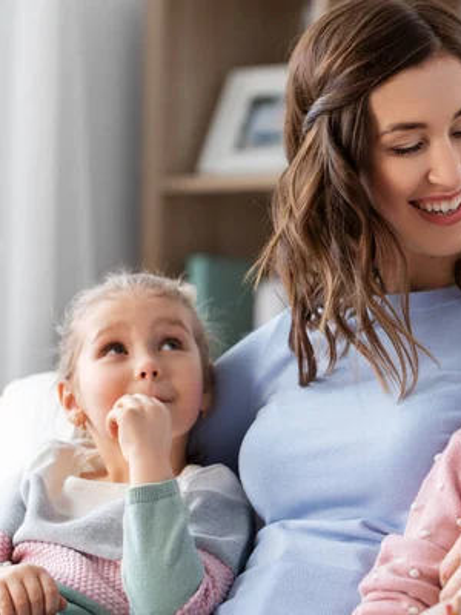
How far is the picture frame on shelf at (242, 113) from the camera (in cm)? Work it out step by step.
Edge pixels: (242, 67), (242, 175)
True span ≈ 28.8 cm
Span in pixels = 175 - 67 = 108 px
Focal length ≈ 1220 px
Distance from the camera = focal length · true span / span in pixels = 1220 · 28.8 / 108 = 325.3 cm
